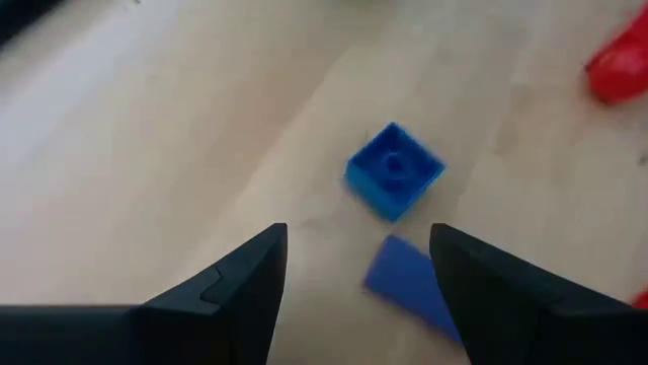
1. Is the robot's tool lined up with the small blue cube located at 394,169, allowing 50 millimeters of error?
Yes.
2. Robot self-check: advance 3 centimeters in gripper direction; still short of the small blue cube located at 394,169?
Yes.
